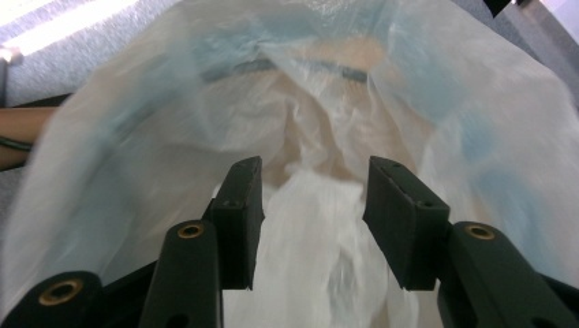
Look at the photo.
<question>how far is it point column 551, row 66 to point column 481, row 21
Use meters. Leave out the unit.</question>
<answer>0.41</answer>
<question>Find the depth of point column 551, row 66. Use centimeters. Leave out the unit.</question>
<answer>148</answer>
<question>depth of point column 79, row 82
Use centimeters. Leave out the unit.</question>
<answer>121</answer>
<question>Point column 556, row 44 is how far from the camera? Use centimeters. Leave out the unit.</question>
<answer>153</answer>
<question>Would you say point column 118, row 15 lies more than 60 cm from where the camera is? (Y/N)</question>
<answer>Y</answer>
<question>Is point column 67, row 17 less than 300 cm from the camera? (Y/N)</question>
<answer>Y</answer>
